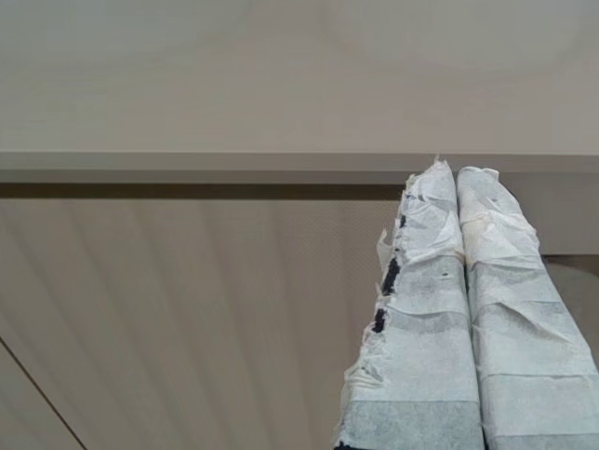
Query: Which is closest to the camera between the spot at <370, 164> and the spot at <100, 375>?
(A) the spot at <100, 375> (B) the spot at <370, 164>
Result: (B)
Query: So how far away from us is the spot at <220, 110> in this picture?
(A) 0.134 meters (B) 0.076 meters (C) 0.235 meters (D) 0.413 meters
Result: (D)
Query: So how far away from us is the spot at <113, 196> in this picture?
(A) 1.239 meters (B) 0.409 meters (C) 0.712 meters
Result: (B)
